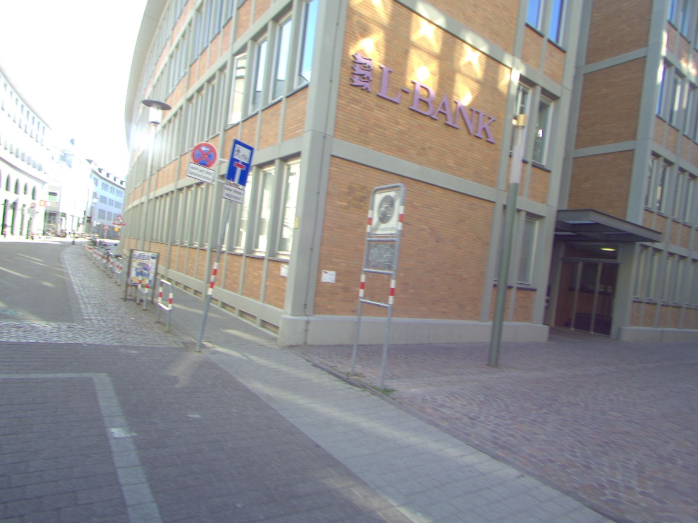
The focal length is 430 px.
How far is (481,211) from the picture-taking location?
1056cm

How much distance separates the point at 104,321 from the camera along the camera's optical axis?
7.85 metres

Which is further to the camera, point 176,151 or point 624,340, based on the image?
point 176,151

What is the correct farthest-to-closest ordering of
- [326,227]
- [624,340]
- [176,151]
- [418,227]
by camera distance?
[176,151]
[624,340]
[418,227]
[326,227]

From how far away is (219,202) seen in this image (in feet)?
39.2

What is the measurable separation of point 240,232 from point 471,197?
5.72 m

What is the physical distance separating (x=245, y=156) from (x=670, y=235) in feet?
55.8

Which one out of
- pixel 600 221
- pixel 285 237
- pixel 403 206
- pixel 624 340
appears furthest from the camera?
pixel 624 340

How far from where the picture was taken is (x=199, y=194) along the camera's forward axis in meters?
14.0

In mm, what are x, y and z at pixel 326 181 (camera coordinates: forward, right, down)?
(7896, -424, -1405)

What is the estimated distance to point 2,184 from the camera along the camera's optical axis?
46.4 meters

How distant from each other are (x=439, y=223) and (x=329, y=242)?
2.91m

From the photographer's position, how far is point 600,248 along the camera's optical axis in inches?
687

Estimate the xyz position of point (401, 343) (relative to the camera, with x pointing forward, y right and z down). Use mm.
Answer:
(9000, 1088, 1658)

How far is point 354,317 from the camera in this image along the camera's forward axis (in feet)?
28.1

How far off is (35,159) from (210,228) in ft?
205

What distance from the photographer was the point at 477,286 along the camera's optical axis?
10690 millimetres

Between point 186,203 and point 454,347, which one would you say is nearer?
point 454,347

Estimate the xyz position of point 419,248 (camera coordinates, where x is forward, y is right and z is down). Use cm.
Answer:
(944, 153, -27)

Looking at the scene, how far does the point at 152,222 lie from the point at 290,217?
14315 mm

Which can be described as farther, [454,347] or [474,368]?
[454,347]

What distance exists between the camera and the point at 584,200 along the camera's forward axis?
55.2 feet

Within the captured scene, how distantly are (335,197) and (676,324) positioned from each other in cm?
1712
